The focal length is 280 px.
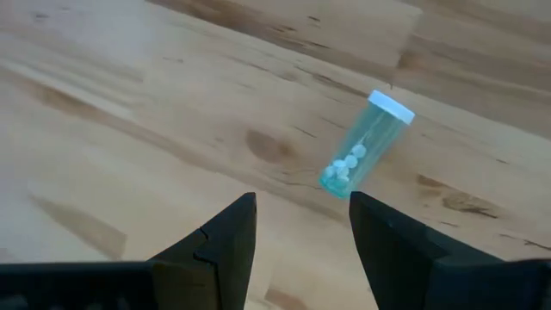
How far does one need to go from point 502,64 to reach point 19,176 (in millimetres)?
383

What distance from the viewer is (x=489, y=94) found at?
157mm

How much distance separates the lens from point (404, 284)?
6.8 cm

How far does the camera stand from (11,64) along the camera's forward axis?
233mm

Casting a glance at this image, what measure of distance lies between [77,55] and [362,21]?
21.4 cm

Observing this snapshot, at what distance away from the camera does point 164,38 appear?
0.197 metres

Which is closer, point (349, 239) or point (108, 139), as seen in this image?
point (349, 239)

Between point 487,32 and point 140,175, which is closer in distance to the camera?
point 487,32

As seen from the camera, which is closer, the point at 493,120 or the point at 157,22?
the point at 493,120

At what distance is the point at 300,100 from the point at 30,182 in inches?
10.14

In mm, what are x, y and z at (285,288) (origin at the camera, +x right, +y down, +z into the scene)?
(4, 99, 208)

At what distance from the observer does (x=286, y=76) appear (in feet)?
0.595

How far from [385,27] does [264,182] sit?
0.124m

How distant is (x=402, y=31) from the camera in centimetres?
16.2

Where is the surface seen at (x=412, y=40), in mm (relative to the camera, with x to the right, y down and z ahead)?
(77, -68, 161)

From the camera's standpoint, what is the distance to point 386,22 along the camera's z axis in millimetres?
163

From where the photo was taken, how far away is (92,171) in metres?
0.232

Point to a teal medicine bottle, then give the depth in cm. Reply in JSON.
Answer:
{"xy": [363, 148], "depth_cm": 17.7}
